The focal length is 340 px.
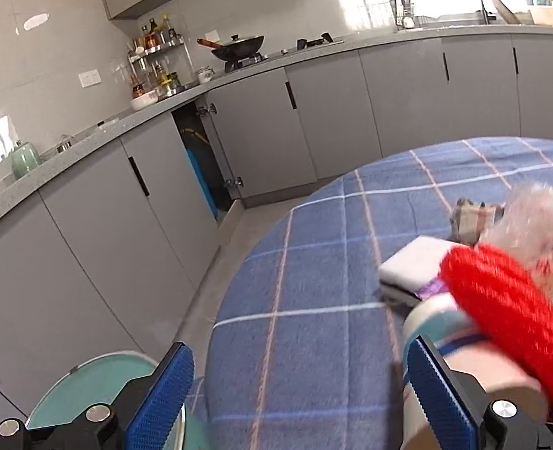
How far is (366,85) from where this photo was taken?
5.299ft

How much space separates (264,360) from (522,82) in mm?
2018

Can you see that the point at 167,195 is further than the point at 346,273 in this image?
Yes

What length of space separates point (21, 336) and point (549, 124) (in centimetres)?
250.7

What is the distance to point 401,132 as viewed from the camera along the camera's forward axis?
170.8 cm

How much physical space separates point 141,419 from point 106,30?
241.9 centimetres

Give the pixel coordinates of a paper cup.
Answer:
[494, 360]

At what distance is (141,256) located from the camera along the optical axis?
1.050 meters

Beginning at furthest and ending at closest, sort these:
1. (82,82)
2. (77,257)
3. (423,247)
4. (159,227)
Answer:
(82,82), (159,227), (77,257), (423,247)

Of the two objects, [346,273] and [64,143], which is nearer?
[346,273]

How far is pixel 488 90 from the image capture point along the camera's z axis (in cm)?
148.3

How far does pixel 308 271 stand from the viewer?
12.27 inches

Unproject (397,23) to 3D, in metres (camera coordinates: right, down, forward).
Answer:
(0.763, -1.347, 1.859)

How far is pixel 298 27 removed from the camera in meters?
1.988

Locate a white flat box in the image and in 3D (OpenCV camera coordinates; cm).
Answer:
[416, 266], at (10.6, 3.0, 24.1)

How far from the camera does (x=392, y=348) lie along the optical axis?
210 mm

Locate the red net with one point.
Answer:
[538,328]

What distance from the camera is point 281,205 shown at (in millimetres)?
1964

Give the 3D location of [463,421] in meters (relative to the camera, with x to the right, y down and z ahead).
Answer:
(0.045, 0.046, 0.062)

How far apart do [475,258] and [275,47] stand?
228.4 centimetres
